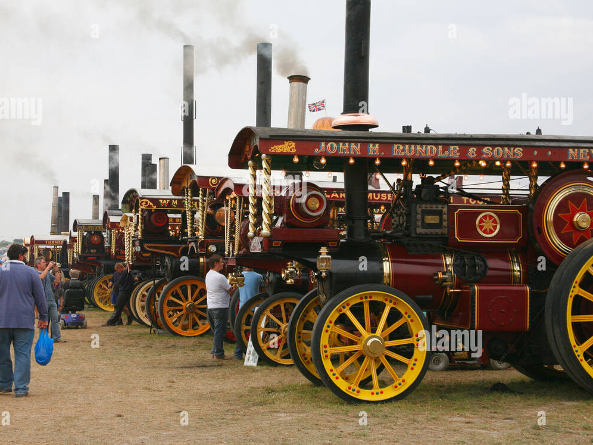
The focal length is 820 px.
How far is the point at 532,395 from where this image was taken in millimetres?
7987

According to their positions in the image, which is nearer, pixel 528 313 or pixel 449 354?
pixel 528 313

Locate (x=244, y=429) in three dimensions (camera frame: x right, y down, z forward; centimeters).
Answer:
(-41, 164, 652)

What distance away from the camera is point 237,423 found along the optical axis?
22.2 feet

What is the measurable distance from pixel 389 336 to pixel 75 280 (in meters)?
12.2

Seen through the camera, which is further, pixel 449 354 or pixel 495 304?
pixel 449 354

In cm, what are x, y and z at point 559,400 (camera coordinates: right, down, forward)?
(242, 164, 765)

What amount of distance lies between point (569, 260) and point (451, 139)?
60.1 inches

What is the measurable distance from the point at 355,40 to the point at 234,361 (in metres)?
4.60

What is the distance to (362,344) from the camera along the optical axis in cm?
747

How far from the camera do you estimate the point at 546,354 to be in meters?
8.05

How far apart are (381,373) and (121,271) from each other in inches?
379

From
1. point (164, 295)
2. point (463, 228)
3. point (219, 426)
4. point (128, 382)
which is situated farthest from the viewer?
point (164, 295)

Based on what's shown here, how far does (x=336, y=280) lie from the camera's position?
25.7 feet

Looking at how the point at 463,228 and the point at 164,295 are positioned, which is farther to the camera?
the point at 164,295

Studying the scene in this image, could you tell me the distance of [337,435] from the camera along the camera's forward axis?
621 centimetres

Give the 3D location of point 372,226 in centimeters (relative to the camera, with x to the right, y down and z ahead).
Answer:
(114, 5, 1236)

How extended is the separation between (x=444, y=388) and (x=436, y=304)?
96cm

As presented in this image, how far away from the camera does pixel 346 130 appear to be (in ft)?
26.5

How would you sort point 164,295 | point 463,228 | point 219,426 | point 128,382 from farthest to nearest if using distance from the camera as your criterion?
1. point 164,295
2. point 128,382
3. point 463,228
4. point 219,426

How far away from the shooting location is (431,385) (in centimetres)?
864

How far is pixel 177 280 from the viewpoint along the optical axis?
1449 centimetres

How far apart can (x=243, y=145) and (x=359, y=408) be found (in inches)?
114
